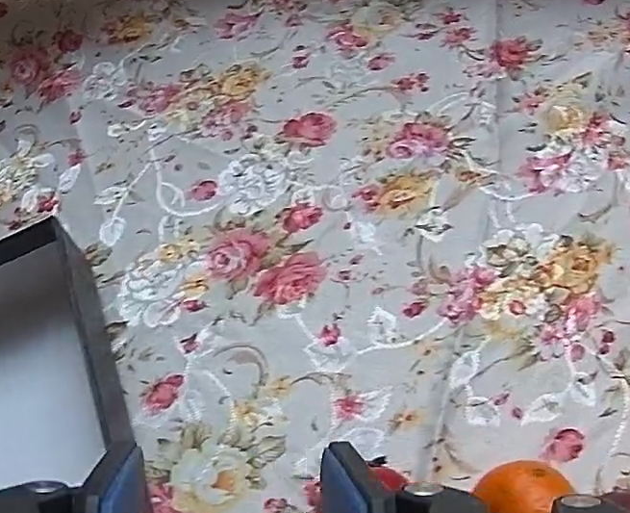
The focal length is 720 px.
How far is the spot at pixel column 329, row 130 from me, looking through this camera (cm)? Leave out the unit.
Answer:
33.6
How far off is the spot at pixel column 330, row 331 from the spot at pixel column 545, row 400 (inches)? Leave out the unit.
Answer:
3.3
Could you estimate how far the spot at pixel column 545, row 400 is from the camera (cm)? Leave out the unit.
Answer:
23.9
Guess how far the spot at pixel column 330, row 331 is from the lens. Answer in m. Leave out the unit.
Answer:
0.272
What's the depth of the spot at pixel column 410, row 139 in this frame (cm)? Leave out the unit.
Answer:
32.3
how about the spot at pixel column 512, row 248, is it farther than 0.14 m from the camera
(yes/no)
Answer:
yes
